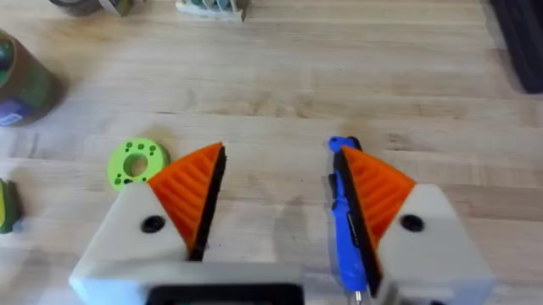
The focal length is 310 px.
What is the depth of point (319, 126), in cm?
48.4
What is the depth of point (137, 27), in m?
0.58
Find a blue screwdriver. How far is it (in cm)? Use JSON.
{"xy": [344, 221], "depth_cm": 39.9}
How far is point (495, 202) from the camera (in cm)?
42.9
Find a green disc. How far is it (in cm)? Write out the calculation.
Pixel: (137, 161)
Opposite edges: (109, 180), (159, 143)
Size in the image = √((159 - 109)² + (180 - 143)²) = 62 px
Actual size ≈ 9.2 cm
Depth = focal length · actual size / size in the image = 310 · 9.2 / 62 = 46.0 cm
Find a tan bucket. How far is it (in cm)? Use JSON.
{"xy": [17, 80], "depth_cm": 45.9}
